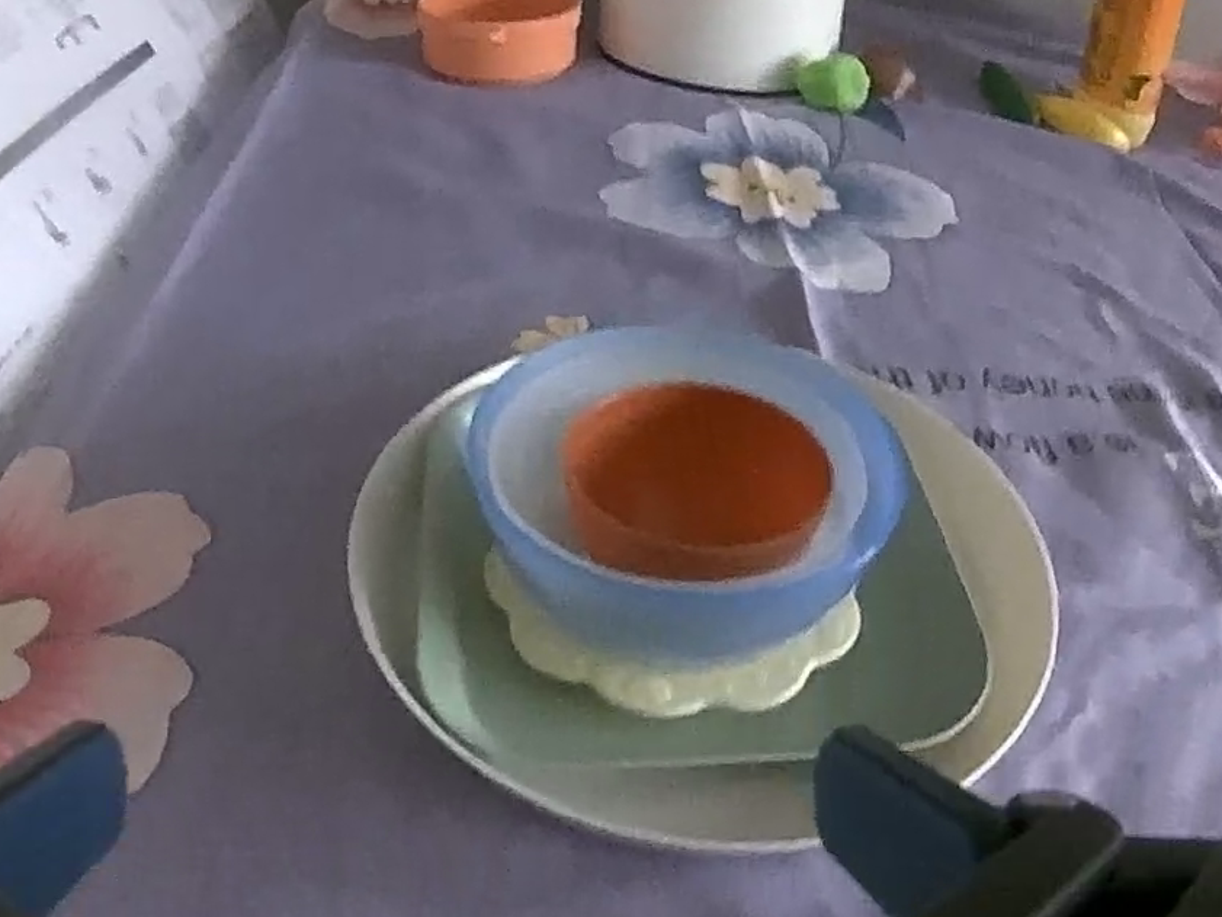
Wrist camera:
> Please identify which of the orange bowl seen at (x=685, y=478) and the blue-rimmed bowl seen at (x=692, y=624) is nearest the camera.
The blue-rimmed bowl is closest.
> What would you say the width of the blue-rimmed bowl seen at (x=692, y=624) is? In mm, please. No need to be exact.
Probably around 100 mm.
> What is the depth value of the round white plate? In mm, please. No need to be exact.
Depth: 221 mm.
